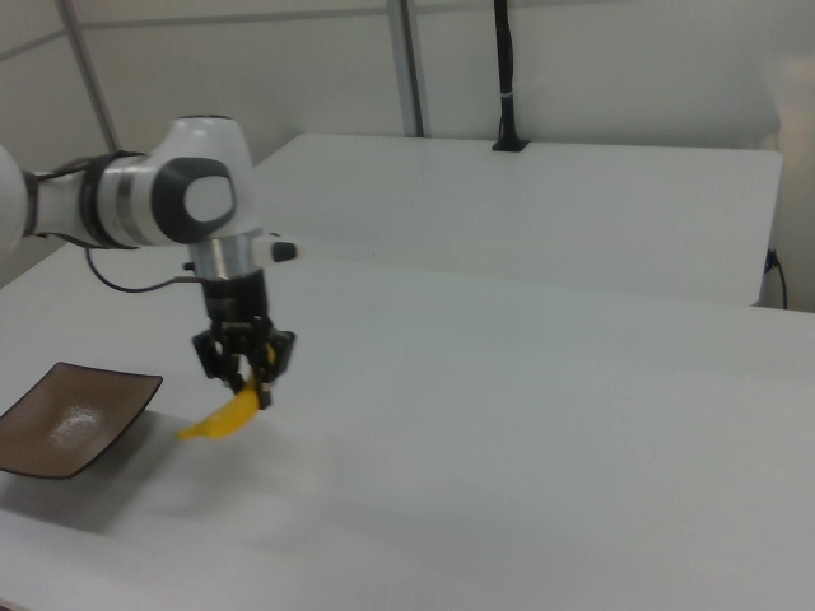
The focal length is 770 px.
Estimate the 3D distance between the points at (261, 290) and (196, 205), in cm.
16.3
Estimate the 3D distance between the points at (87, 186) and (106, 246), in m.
0.072
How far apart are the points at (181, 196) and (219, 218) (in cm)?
5.5
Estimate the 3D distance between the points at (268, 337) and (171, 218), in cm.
22.3
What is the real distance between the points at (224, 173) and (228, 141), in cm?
4.8
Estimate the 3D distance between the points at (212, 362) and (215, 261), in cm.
15.2
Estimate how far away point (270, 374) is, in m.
0.938
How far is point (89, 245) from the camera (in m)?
0.841
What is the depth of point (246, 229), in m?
0.888
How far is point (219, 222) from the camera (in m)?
0.828
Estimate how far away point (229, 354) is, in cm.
94.2
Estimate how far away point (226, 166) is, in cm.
84.5
